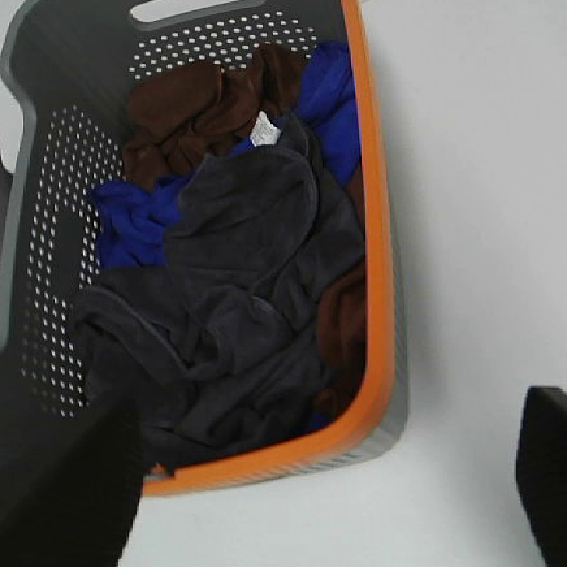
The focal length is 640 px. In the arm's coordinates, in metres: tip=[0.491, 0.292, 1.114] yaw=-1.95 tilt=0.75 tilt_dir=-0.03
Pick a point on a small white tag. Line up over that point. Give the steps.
Small white tag: pixel (265, 133)
Spot straight below the gripper: (474, 475)
Gap right in the picture ≈ -0.141 m
Gap up in the picture ≈ 0.259 m
Picture right, in the arm's axes = (cos(yaw), sin(yaw)) = (cos(-1.95), sin(-1.95)) = (-0.370, -0.929)
Picture up, in the arm's axes = (-sin(yaw), cos(yaw)) = (0.929, -0.370)
Move = gap right · picture right + gap up · picture up = -0.141 · (-0.370, -0.929) + 0.259 · (0.929, -0.370) = (0.293, 0.035) m
New position = tip + move = (0.491, 0.292) + (0.293, 0.035) = (0.784, 0.327) m
Distance to move = √(0.293² + 0.035²) = 0.295 m
Lined up before the move (within 0.02 m)? 0.295 ≥ 0.02, so no
